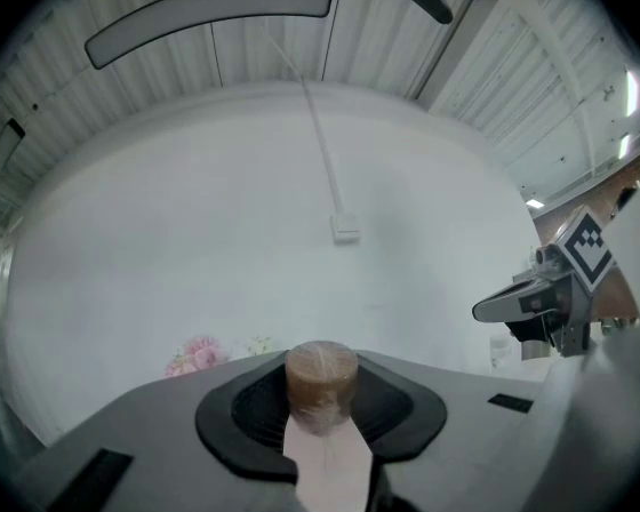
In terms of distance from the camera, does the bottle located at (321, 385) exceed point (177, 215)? No.
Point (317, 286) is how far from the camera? 52.0 centimetres.
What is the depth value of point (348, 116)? 83.9 centimetres.
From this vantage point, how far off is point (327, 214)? 60.3 centimetres.
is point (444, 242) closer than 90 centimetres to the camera Yes.
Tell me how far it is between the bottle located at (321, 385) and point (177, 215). 71.9 centimetres.
